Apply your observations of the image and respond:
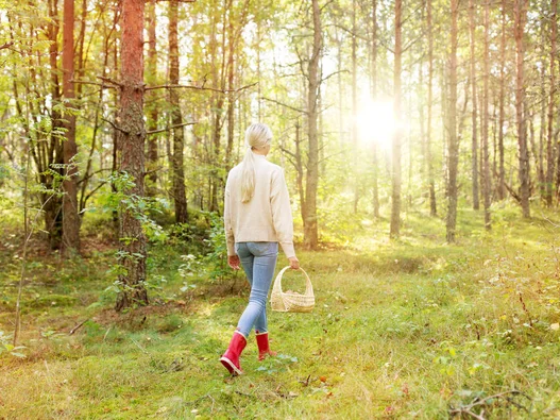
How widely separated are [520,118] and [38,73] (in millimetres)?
14626

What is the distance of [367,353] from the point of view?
13.2 ft

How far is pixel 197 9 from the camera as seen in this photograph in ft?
40.8

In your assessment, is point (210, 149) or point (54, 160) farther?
point (210, 149)

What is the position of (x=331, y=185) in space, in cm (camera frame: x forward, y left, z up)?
(1440, -171, 82)

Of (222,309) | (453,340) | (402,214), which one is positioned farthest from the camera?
(402,214)

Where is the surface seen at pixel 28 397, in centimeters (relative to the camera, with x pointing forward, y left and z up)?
(334, 195, -145)

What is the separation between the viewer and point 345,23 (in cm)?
2350

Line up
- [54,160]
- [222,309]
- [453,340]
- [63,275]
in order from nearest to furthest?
[453,340] < [222,309] < [63,275] < [54,160]

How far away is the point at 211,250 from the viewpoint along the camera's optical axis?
11.0m

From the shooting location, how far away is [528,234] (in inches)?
502

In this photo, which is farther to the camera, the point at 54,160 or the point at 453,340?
the point at 54,160

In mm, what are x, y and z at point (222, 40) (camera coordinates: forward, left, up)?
(13573, 1811, 5332)

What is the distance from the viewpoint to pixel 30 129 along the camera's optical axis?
4656mm

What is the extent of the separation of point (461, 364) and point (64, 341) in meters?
4.44

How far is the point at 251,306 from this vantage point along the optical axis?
399 centimetres

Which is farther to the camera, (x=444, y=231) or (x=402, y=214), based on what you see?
(x=402, y=214)

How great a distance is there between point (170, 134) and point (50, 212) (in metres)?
3.79

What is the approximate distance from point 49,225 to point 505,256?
10.8 m

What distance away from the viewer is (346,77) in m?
28.2

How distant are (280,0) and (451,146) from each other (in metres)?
6.84

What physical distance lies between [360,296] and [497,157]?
3520cm

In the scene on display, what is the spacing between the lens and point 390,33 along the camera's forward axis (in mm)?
20837
